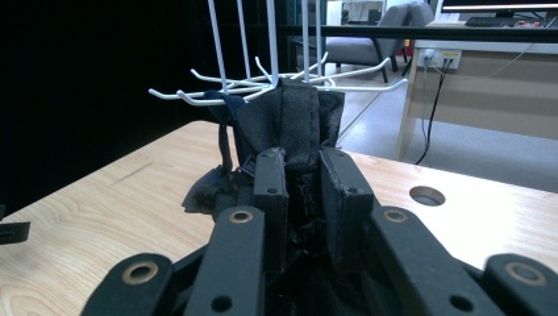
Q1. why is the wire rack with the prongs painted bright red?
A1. it isn't red, the wire rack is white.

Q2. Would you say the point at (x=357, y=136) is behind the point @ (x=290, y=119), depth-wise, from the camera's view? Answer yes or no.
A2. Yes.

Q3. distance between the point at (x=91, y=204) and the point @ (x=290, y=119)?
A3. I'd say 45.9 cm.

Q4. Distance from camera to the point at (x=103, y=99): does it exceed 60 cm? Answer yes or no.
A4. Yes.

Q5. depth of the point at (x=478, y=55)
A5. The depth is 119.9 cm.

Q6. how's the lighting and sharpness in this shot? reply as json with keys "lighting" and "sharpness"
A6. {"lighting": "indoor light, bright on the right and very dark on the upper left", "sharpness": "mostly clear, a bit soft and grainy"}

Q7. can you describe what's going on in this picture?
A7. a black two-fingered gripper is reaching over a light wooden table, with some dark fabric-like material at its fingertips. just beyond it is a white wire rack with prongs sticking out. the background looks like an office, with a grey chair, another desk and a cable hanging by a power socket.

